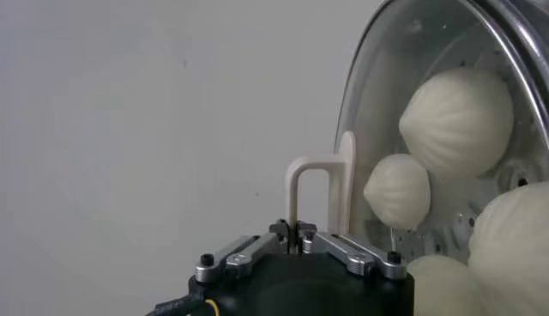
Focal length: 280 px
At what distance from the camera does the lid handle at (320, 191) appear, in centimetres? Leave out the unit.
51.7

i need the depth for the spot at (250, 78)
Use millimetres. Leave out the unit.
464

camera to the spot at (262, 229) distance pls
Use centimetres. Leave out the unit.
52.2

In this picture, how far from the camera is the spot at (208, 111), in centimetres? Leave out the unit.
46.7

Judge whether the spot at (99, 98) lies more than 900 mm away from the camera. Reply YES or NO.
NO.

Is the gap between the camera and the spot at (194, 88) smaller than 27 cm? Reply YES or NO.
NO.

